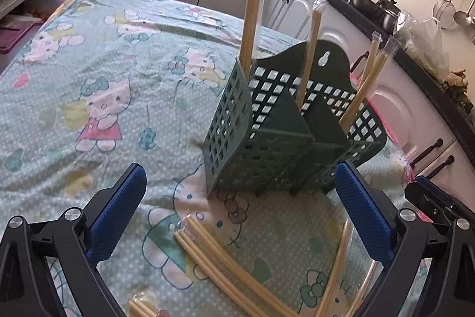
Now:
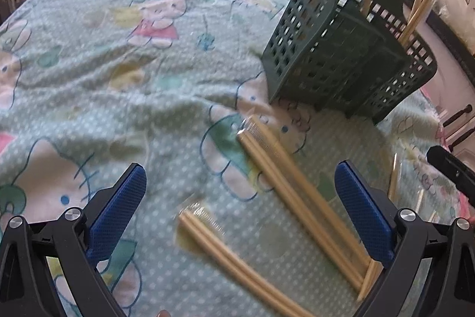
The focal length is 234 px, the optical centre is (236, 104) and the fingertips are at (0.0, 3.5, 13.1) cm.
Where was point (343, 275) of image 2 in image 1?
out of view
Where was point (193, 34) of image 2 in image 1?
[135, 132]
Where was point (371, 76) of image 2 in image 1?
[310, 163]
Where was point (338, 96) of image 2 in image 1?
[280, 180]
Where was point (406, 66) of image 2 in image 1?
[347, 150]
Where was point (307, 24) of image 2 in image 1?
[236, 124]
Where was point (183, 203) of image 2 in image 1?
[131, 291]
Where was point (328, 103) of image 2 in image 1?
[270, 188]
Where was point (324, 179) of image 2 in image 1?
[259, 264]
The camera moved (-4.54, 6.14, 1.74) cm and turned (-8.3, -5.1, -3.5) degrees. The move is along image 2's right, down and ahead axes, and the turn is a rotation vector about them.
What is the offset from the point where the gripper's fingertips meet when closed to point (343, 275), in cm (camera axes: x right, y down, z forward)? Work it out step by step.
In image 1: out of view, so can't triangulate
Depth ≈ 13.5 cm
Right of the camera ≈ 8.5 cm
Down from the camera ≈ 13.7 cm
From the fingertips = (right, down, depth) - fingertips = (8.5, 13.7, 13.5) - (0.0, 3.5, 13.1) = (8.5, 10.2, 0.4) cm
Between the fingers? no
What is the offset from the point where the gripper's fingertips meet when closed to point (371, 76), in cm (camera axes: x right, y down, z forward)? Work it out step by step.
In image 1: (310, 163)
Lens distortion: too large to triangulate
Depth ≈ 20.7 cm
Right of the camera ≈ 13.6 cm
Down from the camera ≈ -2.7 cm
From the fingertips = (right, down, depth) - fingertips = (13.6, -2.7, 20.7) - (0.0, 3.5, 13.1) = (13.6, -6.2, 7.6) cm
Between the fingers? no
